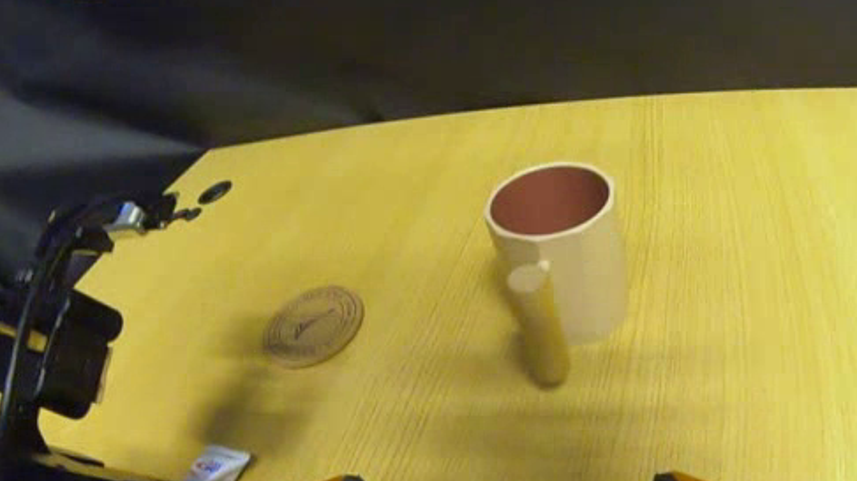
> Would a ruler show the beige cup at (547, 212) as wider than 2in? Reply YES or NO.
YES.
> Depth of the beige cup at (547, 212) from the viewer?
Around 36.4cm.
